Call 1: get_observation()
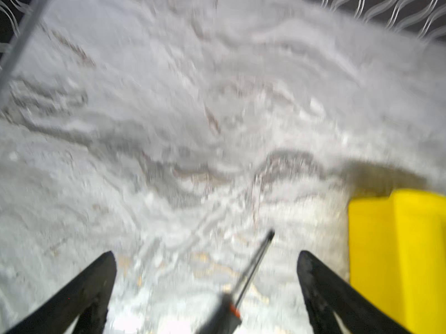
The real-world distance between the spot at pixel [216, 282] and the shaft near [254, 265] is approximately 54 millimetres.
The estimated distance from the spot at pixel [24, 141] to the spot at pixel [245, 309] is 347 millimetres.
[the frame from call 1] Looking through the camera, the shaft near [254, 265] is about 257 millimetres away.
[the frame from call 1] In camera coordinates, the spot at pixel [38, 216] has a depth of 211 millimetres.
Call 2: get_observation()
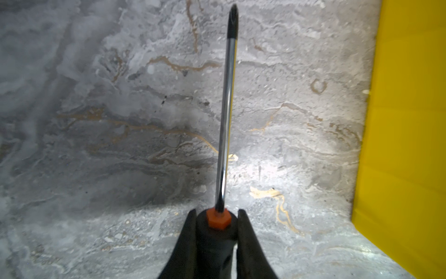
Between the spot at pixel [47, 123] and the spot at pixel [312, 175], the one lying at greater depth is the spot at pixel [312, 175].
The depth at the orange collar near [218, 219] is 81 millimetres.
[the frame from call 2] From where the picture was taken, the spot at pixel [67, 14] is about 87 millimetres away.
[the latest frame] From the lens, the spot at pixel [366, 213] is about 139 millimetres away.
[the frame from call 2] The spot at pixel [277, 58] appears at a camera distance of 114 millimetres.
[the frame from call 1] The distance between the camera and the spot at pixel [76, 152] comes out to 234 millimetres.
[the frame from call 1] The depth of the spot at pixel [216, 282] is 243 millimetres.
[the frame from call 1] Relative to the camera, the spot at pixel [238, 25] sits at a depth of 333 millimetres.
